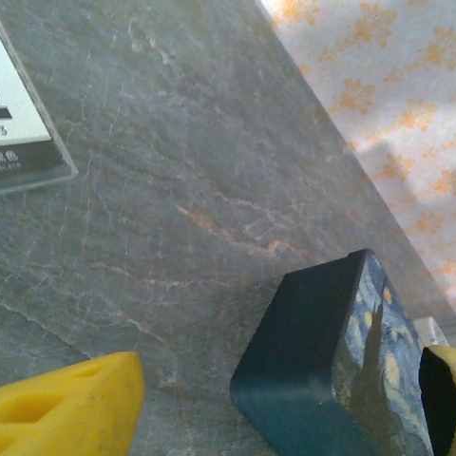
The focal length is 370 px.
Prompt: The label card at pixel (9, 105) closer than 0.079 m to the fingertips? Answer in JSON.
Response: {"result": false}

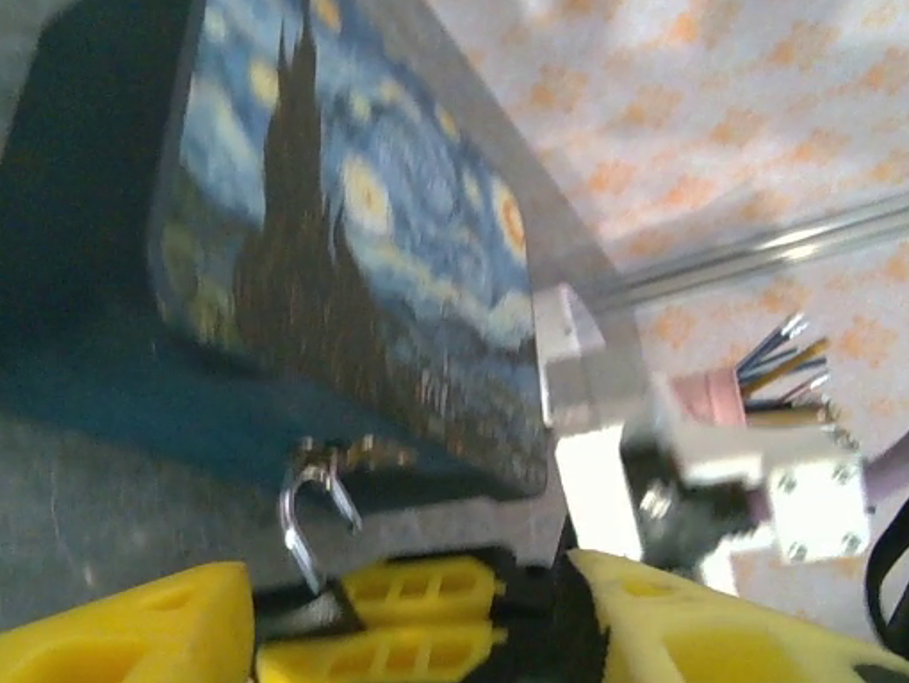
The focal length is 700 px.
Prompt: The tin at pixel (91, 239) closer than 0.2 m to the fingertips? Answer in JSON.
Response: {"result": true}

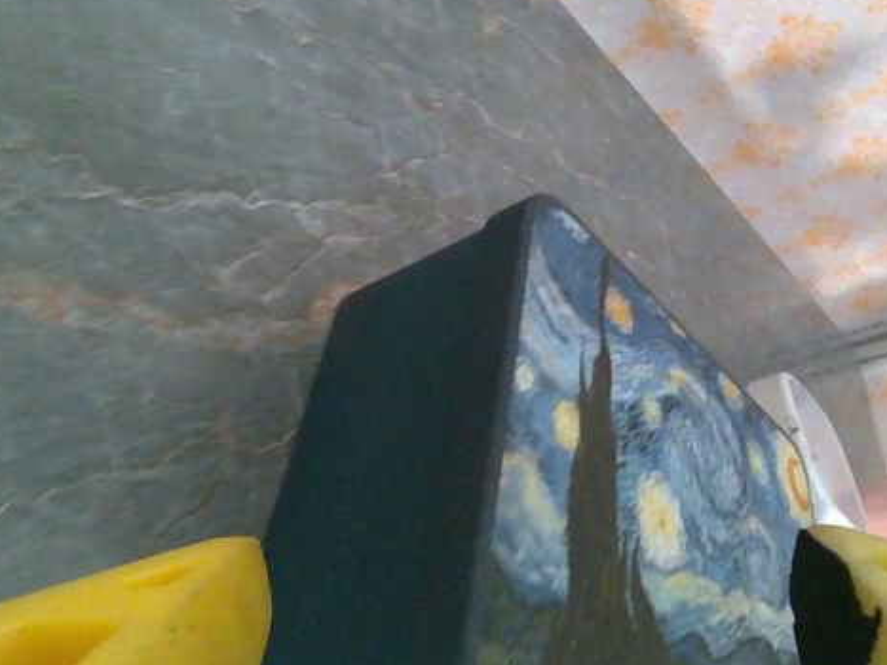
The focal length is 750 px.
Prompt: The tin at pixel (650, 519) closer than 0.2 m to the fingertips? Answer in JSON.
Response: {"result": true}

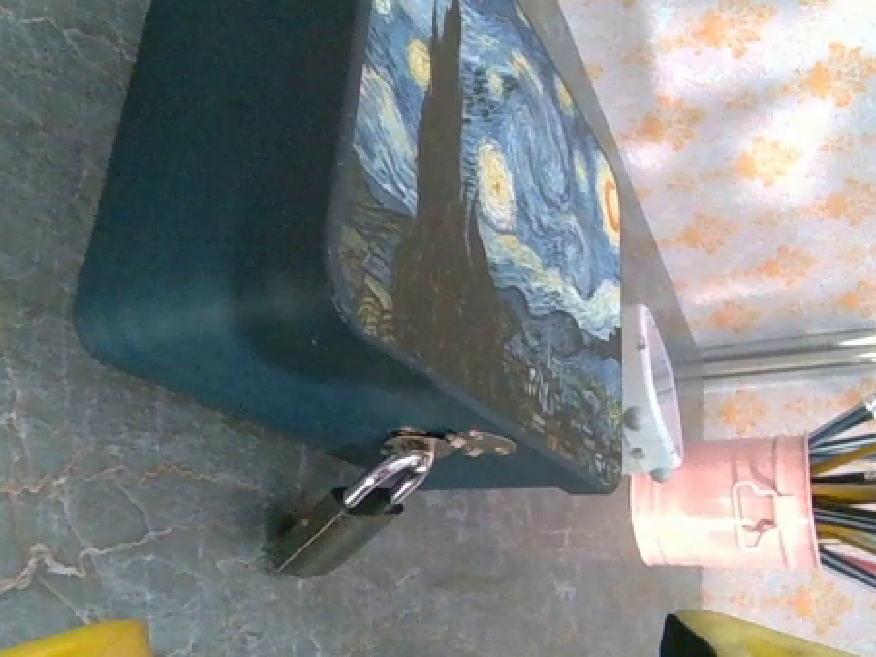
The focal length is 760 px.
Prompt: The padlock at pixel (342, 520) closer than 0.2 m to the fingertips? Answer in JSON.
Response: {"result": true}

